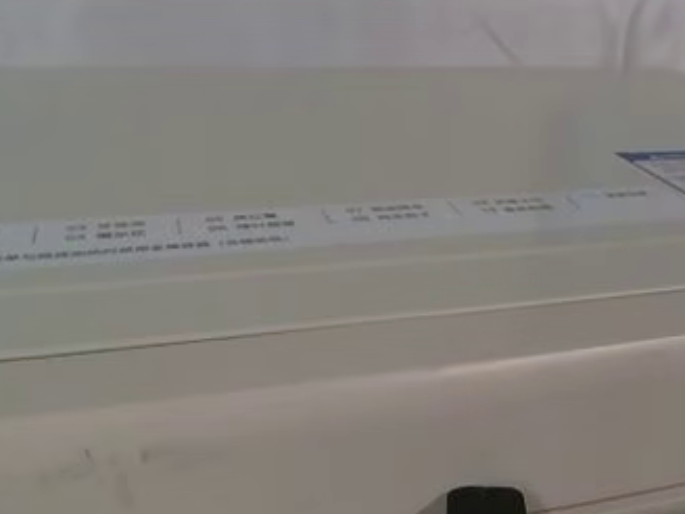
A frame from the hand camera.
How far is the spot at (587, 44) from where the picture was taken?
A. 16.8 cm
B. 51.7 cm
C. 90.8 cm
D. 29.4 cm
B.
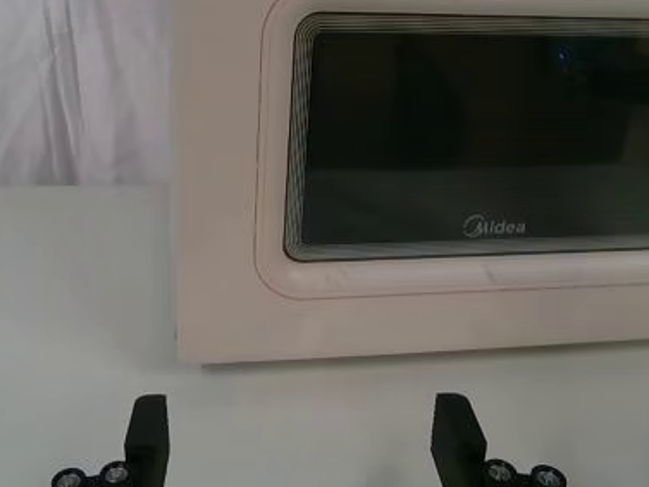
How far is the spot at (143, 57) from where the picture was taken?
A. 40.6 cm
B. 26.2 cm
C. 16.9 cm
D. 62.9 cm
D.
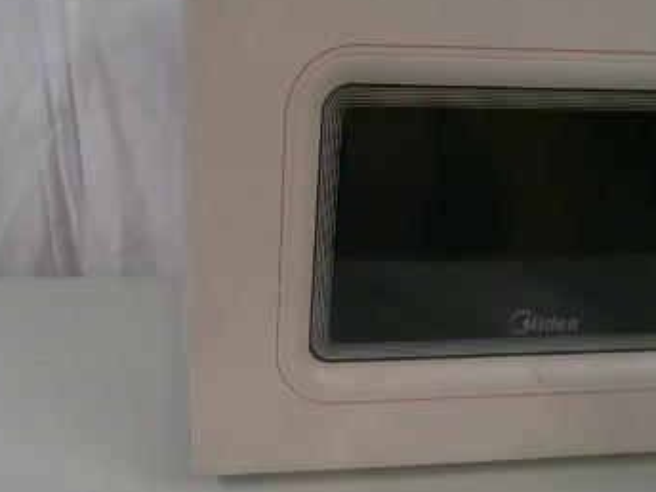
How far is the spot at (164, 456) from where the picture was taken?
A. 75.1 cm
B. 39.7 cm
B.
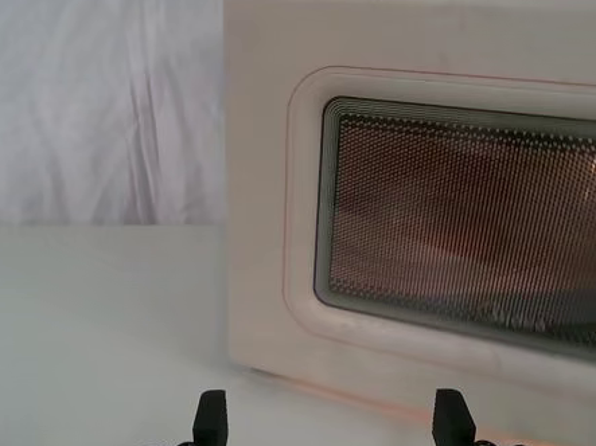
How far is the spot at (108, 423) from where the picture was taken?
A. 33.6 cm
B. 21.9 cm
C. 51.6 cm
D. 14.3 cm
A.
